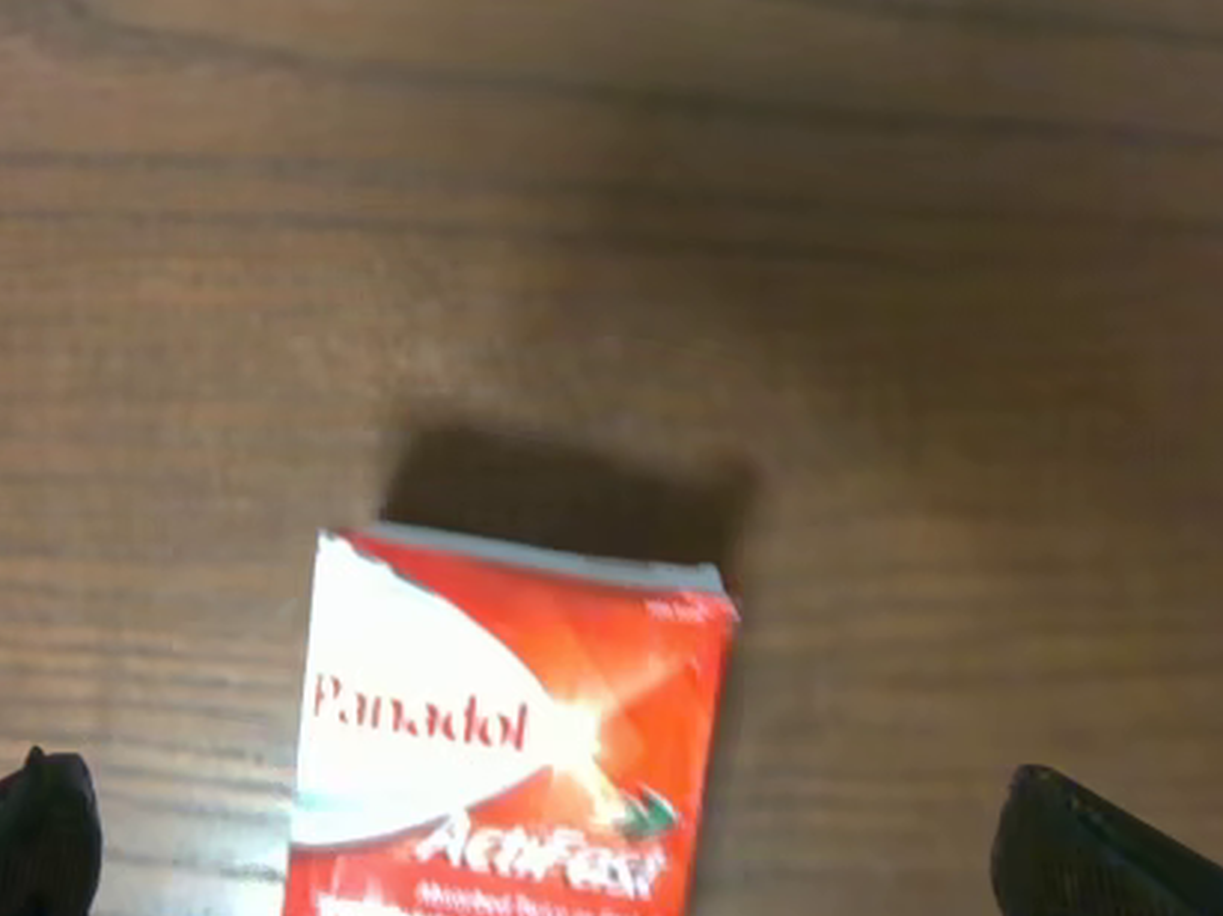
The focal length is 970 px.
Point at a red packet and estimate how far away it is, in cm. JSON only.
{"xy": [516, 667], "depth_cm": 16.1}
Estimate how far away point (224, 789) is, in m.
0.199
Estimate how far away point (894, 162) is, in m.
0.189
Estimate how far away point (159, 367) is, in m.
0.199
